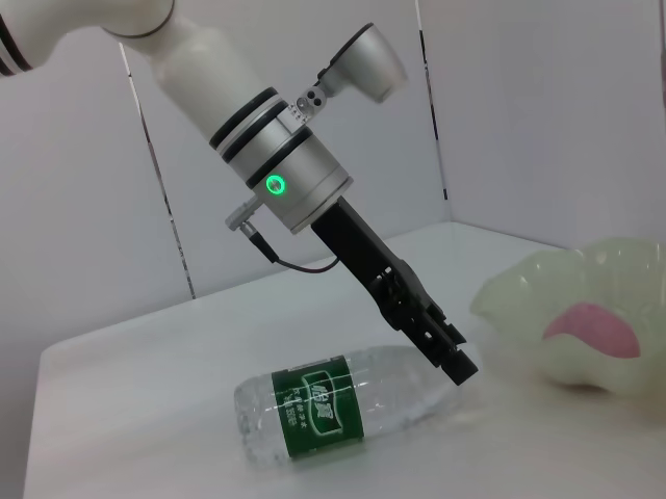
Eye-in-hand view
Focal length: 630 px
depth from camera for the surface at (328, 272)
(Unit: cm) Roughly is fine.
86 centimetres

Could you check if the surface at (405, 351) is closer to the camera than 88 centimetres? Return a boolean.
True

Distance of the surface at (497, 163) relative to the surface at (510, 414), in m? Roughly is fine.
0.44 metres

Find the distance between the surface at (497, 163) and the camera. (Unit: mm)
818 millimetres

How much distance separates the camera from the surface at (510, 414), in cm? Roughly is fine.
45 centimetres

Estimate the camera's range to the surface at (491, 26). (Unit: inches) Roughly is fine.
29 inches

